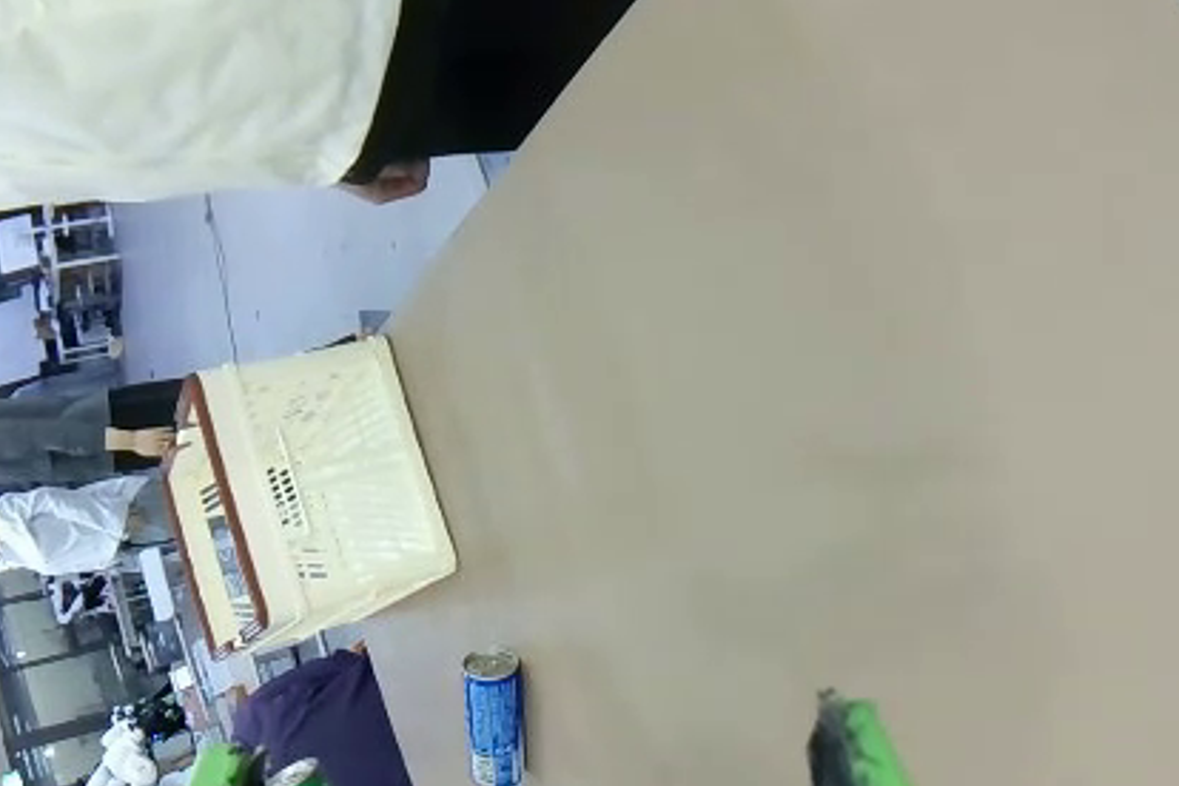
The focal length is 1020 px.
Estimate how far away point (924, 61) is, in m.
0.42
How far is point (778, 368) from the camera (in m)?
0.56
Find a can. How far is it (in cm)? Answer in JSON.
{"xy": [494, 673], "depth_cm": 92.2}
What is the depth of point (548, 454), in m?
0.80
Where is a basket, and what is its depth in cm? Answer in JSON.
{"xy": [306, 511], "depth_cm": 95.4}
